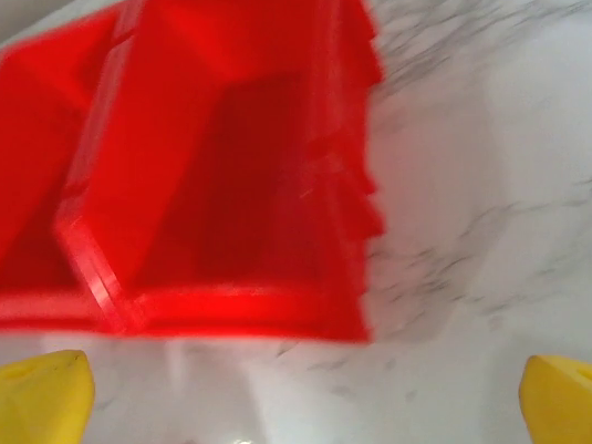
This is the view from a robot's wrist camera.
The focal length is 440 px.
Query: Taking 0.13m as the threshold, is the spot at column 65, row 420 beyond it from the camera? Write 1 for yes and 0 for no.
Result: 0
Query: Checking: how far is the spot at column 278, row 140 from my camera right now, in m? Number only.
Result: 0.26
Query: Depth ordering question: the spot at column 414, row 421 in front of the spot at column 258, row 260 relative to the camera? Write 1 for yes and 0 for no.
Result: 1
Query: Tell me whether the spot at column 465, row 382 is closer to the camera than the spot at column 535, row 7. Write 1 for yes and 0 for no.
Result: 1
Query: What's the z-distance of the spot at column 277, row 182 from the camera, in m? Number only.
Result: 0.24
